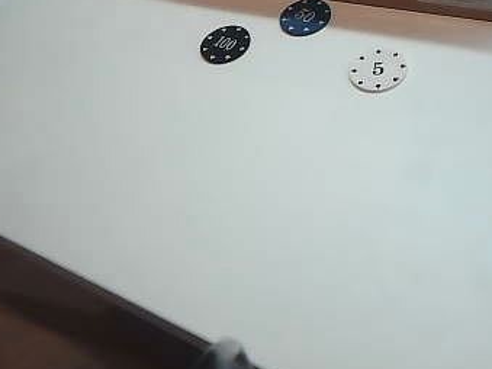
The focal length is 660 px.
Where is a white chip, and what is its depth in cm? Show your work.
Location: (380, 69)
Edges: (353, 83), (402, 58)
Span in the image = √((402 - 353)² + (83 - 58)²) = 55 px
Real span ≈ 3.7 cm
Depth = focal length × real span / span in the image = 660 × 3.7 / 55 = 44.4 cm
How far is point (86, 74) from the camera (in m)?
0.505
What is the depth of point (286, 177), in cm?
39.5
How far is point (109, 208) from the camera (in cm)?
41.1
